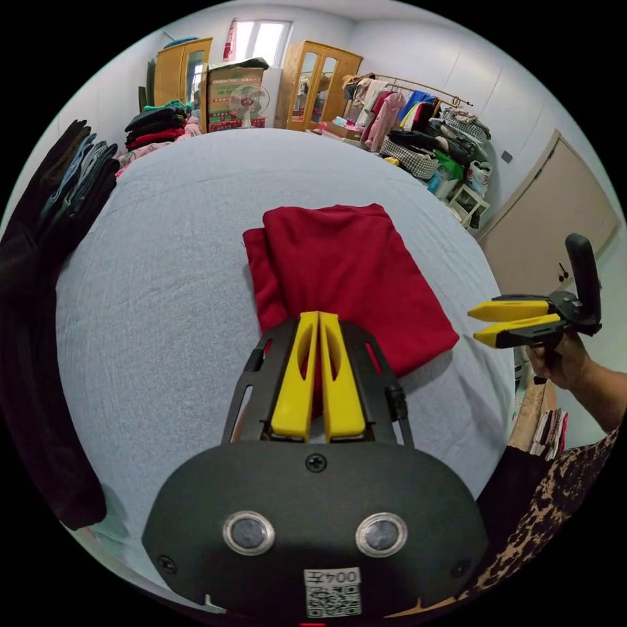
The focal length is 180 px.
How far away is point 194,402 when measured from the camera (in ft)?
0.409

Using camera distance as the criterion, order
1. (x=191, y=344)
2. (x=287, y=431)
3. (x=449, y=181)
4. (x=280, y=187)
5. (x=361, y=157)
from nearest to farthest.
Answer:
(x=287, y=431) → (x=191, y=344) → (x=280, y=187) → (x=361, y=157) → (x=449, y=181)

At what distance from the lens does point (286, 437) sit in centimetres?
6.0

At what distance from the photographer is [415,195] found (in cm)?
40.3

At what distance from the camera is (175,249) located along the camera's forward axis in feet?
0.594

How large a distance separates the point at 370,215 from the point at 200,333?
10.33 inches

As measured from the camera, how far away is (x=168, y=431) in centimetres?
10.7

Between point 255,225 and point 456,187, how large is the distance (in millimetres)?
2008

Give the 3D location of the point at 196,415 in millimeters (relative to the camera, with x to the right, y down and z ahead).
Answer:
(-98, 78, 121)

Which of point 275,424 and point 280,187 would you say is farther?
point 280,187

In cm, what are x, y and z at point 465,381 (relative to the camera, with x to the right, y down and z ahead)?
(19.5, 8.0, 18.4)

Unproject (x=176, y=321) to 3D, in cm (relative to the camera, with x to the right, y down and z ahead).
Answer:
(-13.4, 0.1, 14.9)

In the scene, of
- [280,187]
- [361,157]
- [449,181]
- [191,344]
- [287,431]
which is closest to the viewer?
[287,431]

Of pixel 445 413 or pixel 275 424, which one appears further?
pixel 445 413

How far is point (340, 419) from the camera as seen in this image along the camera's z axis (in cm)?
6.4

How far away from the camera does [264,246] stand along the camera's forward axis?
0.178 meters

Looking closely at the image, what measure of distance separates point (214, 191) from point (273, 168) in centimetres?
14.9

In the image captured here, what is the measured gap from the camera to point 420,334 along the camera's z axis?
0.598ft

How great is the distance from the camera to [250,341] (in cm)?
15.9

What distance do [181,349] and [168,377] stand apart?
0.094 feet

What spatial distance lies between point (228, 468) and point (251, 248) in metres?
0.180

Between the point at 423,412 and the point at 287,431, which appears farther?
the point at 423,412

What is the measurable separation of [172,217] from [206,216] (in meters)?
0.061
